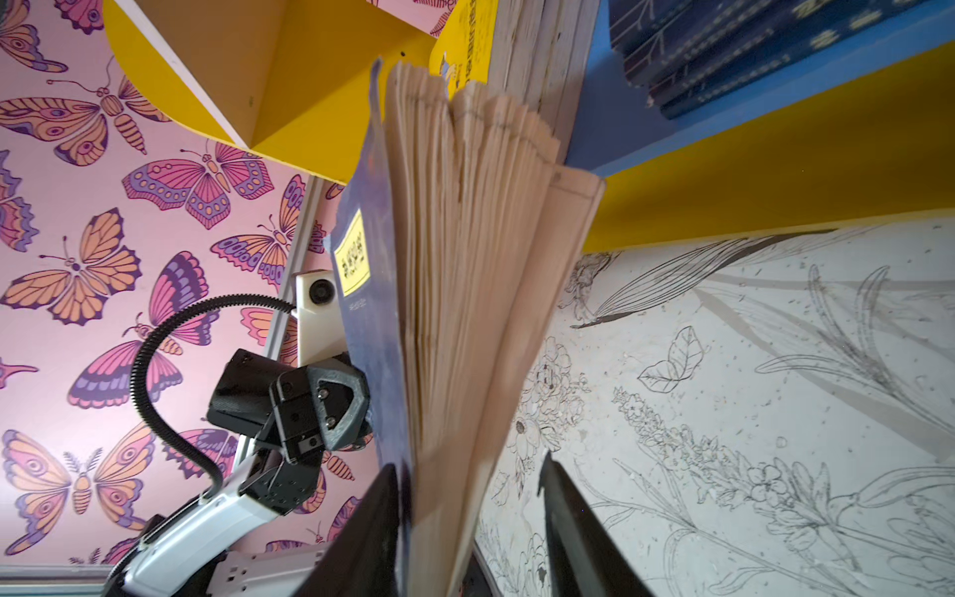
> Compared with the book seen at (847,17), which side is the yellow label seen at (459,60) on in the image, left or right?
left
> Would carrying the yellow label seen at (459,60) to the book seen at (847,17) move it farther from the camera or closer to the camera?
closer
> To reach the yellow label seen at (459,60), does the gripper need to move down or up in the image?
up
